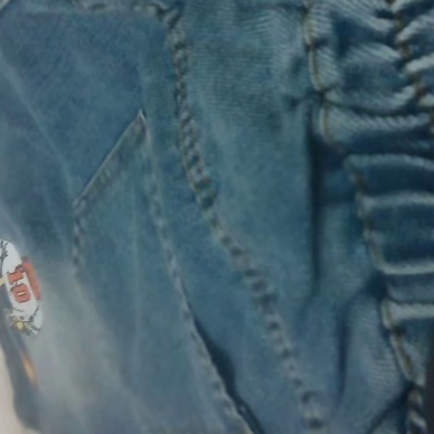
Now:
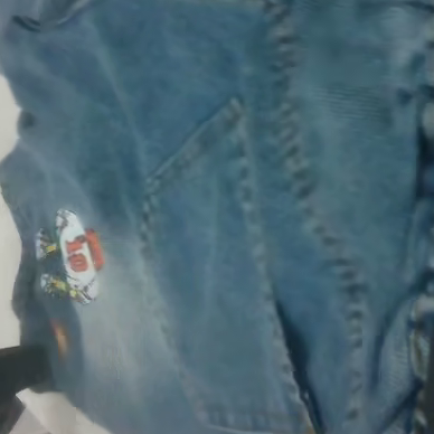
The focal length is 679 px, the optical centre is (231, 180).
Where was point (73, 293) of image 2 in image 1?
[20, 325]
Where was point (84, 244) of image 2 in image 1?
[24, 273]
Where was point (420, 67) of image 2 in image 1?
[301, 71]
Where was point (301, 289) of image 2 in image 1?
[217, 303]
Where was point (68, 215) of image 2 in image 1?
[7, 245]
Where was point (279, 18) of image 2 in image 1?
[171, 24]
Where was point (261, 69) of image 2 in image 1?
[160, 80]
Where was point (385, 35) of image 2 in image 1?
[264, 37]
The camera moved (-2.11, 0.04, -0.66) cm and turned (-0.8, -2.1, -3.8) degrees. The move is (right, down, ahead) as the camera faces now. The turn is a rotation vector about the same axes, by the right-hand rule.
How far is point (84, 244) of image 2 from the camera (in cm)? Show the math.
Match in image 1: (24, 273)
Lens distortion: small
Without the rotation = (24, 273) rotated by (0.8, 2.1, 3.8) degrees = (46, 250)
Parallax in x = 46 - 84 = -38 px
Pixels from centre = 46 - 231 = -185 px
Depth = (focal length * move right - pixels from centre * move ahead) / parallax = (679 * (-2.11) - (-185) * (-0.66)) / (-38) = (-1432.69 - 122.1) / (-38) = -1554.79 / (-38) = 40.9 cm
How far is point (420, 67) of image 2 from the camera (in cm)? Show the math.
Match in image 1: (301, 71)
Lens distortion: small
Without the rotation = (301, 71) rotated by (0.8, 2.1, 3.8) degrees = (334, 66)
Parallax in x = 334 - 420 = -86 px
Pixels from centre = 334 - 231 = 103 px
Depth = (focal length * move right - pixels from centre * move ahead) / parallax = (679 * (-2.11) - 103 * (-0.66)) / (-86) = (-1432.69 - (-67.98)) / (-86) = -1364.71 / (-86) = 15.9 cm
